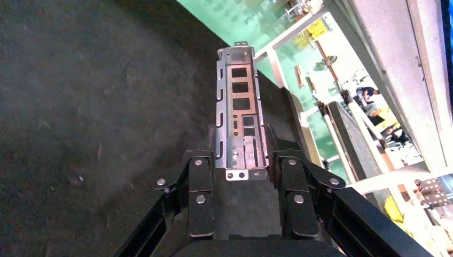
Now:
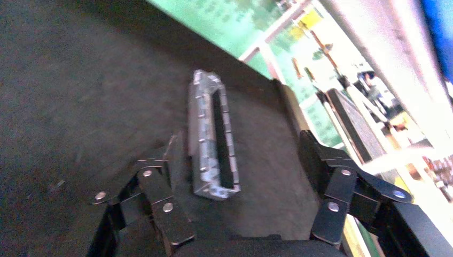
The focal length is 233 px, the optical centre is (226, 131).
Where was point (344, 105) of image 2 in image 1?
[344, 119]
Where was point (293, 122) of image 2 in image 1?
[298, 133]
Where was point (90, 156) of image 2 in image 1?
[110, 151]
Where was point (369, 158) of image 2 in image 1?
[364, 176]
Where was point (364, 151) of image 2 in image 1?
[359, 167]
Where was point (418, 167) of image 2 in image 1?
[408, 188]
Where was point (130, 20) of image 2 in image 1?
[154, 14]
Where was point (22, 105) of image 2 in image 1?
[49, 93]
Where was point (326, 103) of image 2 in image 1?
[326, 115]
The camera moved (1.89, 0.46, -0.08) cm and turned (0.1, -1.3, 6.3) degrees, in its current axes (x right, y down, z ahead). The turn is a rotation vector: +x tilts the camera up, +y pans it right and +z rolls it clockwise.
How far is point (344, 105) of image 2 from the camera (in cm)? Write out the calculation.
Match in image 1: (344, 119)
Lens distortion: small
Without the rotation = (344, 119) rotated by (-0.1, 1.3, -6.3) degrees = (349, 106)
Disparity in x = 349 - 344 = 5 px, too small to triangulate
Estimated depth ≈ 105.1 cm
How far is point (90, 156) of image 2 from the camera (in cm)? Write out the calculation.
Match in image 1: (110, 151)
Lens distortion: small
Without the rotation = (110, 151) rotated by (-0.1, 1.3, -6.3) degrees = (119, 163)
Disparity in x = 119 - 90 = 29 px
Pixels from centre = 119 - 226 = -107 px
Depth = (focal length · move right - pixels from centre · move ahead) / disparity = (233 · 1.89 - (-107) · (-0.08)) / 29 = (440.37 - 8.56) / 29 = 431.81 / 29 = 14.9 cm
